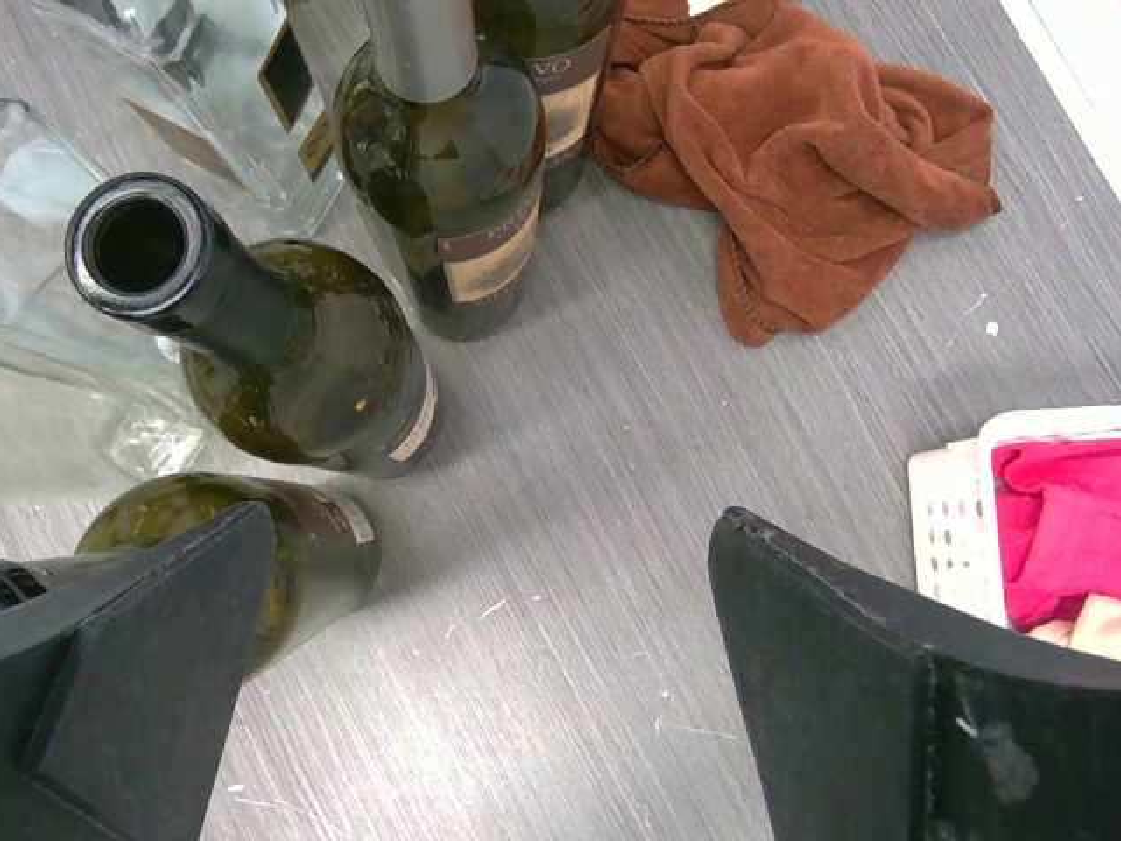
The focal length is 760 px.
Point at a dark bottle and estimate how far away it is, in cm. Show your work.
Pixel: (309, 377)
Edges: (191, 392), (330, 249)
Span in the image = sqrt((330 - 191)^2 + (392 - 249)^2) = 199 px
Physical span ≈ 6.3 cm
Depth = focal length * physical span / span in the image = 760 * 6.3 / 199 = 24.1 cm
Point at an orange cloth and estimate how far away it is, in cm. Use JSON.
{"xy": [757, 123], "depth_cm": 39.8}
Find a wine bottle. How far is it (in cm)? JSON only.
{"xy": [324, 570], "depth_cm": 27.8}
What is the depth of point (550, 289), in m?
0.439
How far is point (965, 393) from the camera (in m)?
0.431
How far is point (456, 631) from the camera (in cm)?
42.0
